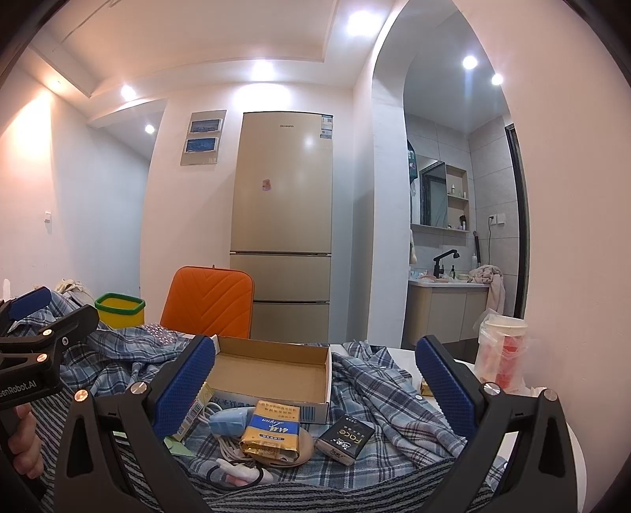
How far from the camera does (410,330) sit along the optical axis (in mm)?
1483

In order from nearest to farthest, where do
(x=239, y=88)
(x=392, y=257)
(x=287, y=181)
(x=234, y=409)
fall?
(x=234, y=409), (x=287, y=181), (x=392, y=257), (x=239, y=88)

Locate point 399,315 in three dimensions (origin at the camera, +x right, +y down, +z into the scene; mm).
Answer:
(502, 296, 1367)

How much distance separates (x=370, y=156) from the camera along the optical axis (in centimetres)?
138.3

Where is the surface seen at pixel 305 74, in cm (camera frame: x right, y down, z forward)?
(-8.4, -159.0, 154.4)

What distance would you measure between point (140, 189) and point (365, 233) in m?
3.276

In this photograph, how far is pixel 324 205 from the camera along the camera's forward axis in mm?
1222

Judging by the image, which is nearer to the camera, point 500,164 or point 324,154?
point 324,154

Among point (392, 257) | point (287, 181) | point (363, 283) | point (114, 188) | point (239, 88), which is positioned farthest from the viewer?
point (114, 188)

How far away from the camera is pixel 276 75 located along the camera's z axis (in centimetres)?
154.4

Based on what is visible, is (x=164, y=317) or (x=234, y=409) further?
(x=164, y=317)

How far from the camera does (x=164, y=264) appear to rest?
5.259 ft

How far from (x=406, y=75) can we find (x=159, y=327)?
1901 millimetres

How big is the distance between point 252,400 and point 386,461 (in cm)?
18.6

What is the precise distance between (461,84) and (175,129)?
7.709 ft

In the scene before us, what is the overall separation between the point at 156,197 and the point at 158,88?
3.750ft

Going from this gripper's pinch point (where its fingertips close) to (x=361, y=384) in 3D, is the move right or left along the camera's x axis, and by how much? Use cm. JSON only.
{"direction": "right", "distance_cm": 7.4}

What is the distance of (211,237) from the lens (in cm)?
163.7

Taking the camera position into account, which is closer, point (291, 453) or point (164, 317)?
point (291, 453)

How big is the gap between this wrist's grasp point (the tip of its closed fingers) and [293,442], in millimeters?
152

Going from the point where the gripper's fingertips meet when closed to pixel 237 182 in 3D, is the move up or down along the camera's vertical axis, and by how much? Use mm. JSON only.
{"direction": "up", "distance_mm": 469}

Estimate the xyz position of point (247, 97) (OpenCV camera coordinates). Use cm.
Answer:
(-56.4, -141.2, 161.5)

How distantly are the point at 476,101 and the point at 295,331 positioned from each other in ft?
7.403

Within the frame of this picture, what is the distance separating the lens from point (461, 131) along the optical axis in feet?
6.052

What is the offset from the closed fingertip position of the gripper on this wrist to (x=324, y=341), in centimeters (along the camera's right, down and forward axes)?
(5.0, 36.6, 111.8)

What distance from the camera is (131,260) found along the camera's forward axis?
2678 mm

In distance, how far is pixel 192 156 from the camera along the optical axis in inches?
62.55
